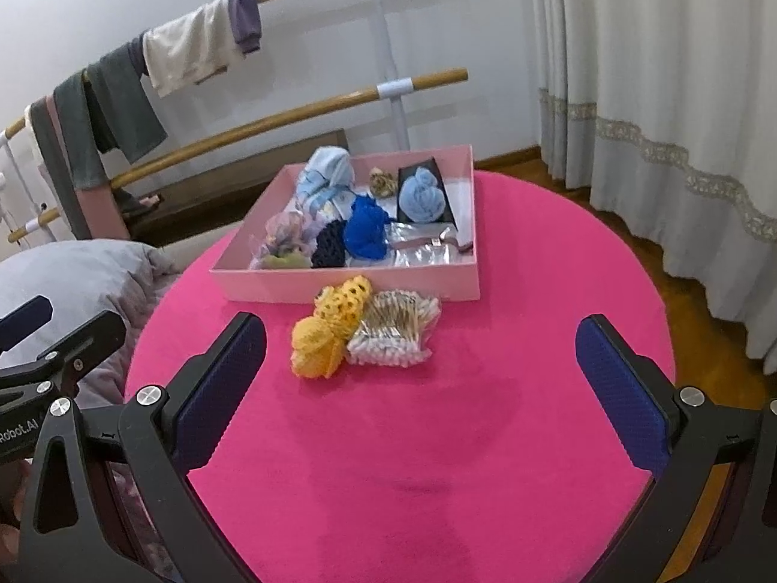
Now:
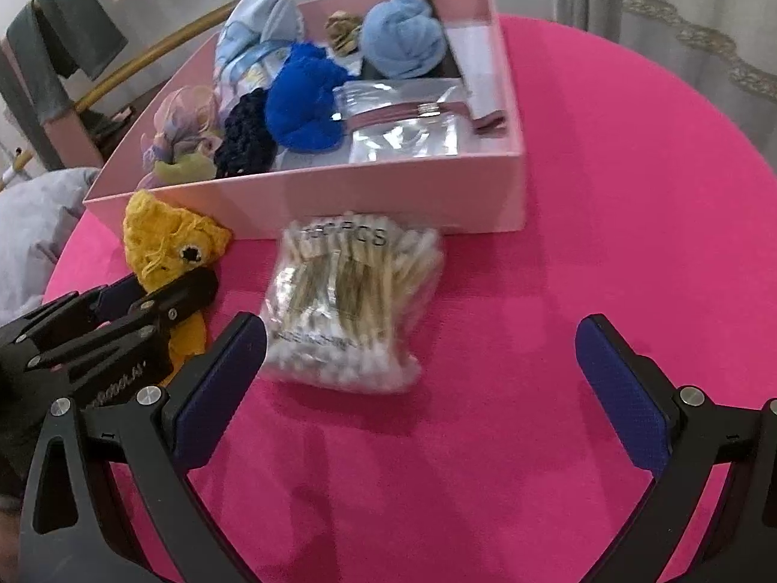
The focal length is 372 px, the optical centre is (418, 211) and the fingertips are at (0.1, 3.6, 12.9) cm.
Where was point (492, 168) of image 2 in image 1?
[467, 270]
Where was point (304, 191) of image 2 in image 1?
[371, 278]
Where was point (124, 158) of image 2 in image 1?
[237, 247]
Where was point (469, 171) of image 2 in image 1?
[455, 271]
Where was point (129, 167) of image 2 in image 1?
[243, 254]
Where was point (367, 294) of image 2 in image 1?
[408, 323]
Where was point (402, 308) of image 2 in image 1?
[422, 330]
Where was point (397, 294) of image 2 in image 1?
[420, 324]
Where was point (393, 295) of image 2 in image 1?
[418, 324]
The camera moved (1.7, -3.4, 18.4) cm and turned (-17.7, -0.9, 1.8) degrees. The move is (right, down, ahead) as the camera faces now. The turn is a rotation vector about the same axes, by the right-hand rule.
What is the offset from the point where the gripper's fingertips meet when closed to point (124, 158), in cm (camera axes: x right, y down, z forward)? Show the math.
Same point in image 1: (237, 247)
Lens distortion: too large to triangulate
Depth ~ 22.6 cm
Right of the camera ~ -23.5 cm
Down from the camera ~ -4.2 cm
From the fingertips = (right, down, depth) - fingertips = (-23.5, -4.2, 22.6) - (0.1, 3.6, 12.9) = (-23.6, -7.8, 9.7) cm
Is that point where the fingertips would close? no
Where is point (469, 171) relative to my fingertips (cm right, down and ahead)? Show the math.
Same point in image 1: (455, 271)
Lens distortion: too large to triangulate
Depth ~ 13.5 cm
Right of the camera = (x - centre x) * depth / focal length = (469 - 418) * 13.5 / 372 = 1.9 cm
Down from the camera = (y - centre y) * depth / focal length = (171 - 211) * 13.5 / 372 = -1.5 cm
From the fingertips = (right, down, depth) - fingertips = (1.9, -1.5, 13.5) - (0.1, 3.6, 12.9) = (1.8, -5.1, 0.6) cm
Is that point where the fingertips would close? no
